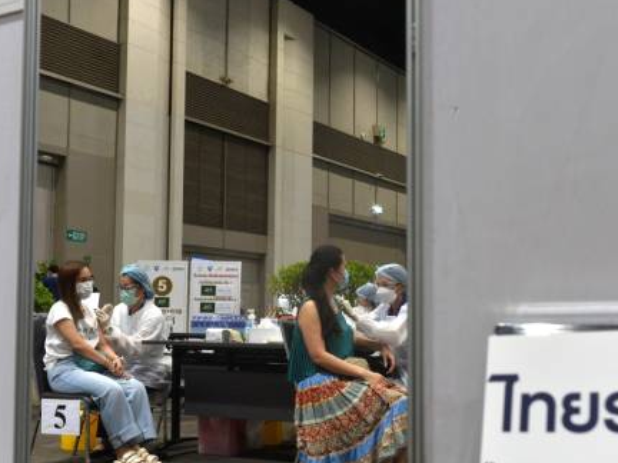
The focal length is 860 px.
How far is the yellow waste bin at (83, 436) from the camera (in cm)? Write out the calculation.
Edges: (58, 440), (101, 440)
Real span ≈ 28.0 cm
Span in pixels = 101 − 58 = 43 px
Distance = focal length × real span ÷ span in pixels = 860 × 28.0 ÷ 43 = 560.0 cm
